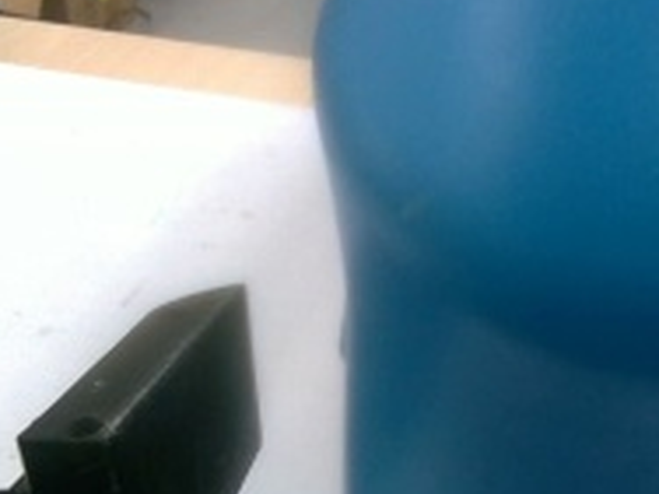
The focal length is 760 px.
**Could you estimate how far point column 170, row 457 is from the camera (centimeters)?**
Roughly 8.1 cm

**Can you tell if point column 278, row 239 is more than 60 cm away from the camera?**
No

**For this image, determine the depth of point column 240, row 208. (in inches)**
Roughly 13.3 in

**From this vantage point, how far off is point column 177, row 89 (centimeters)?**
Roughly 44.5 cm

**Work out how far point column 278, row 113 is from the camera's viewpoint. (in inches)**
Roughly 16.6 in

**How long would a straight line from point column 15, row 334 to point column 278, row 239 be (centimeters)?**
Roughly 10.2 cm

